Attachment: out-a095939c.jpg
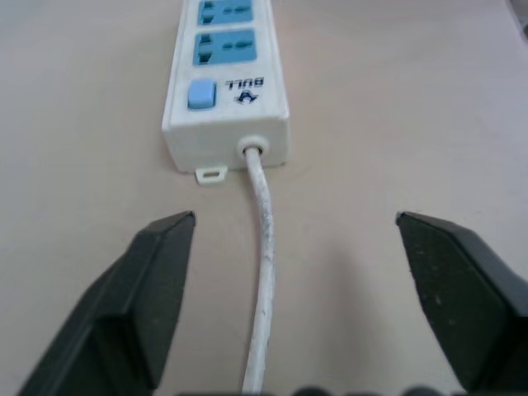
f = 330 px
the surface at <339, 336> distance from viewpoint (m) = 0.116
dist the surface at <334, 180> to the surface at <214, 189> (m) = 0.058
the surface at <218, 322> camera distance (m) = 0.119
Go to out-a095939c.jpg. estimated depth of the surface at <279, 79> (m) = 0.153
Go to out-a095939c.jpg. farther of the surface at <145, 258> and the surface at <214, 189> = surface at <214, 189>
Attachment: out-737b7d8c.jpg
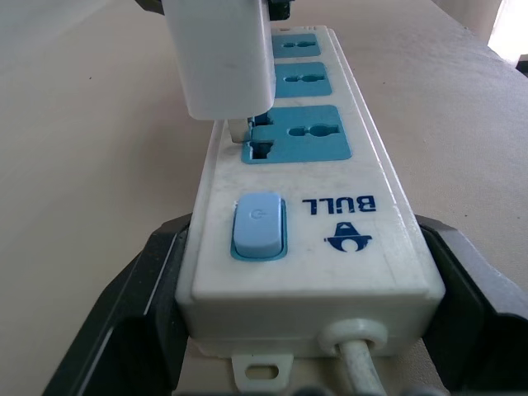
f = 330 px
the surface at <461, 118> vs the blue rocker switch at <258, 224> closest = blue rocker switch at <258, 224>
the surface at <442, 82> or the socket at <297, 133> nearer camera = socket at <297, 133>
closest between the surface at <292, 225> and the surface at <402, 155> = surface at <292, 225>
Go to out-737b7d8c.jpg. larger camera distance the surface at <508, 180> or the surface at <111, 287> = surface at <508, 180>
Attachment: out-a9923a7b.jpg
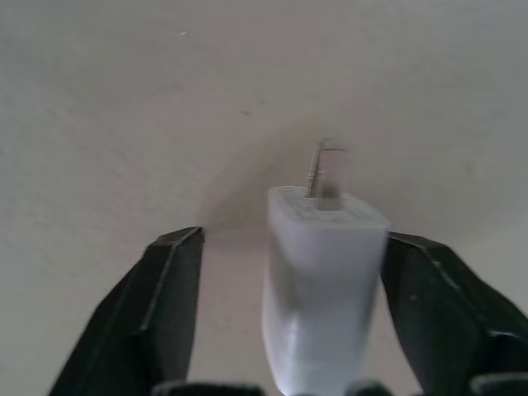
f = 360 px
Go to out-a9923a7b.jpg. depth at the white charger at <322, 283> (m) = 0.079
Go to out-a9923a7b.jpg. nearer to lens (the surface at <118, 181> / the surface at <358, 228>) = surface at <358, 228>
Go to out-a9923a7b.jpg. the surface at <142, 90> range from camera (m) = 0.098
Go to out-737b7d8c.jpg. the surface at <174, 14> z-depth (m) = 0.068
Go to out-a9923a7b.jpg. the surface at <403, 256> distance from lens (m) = 0.087
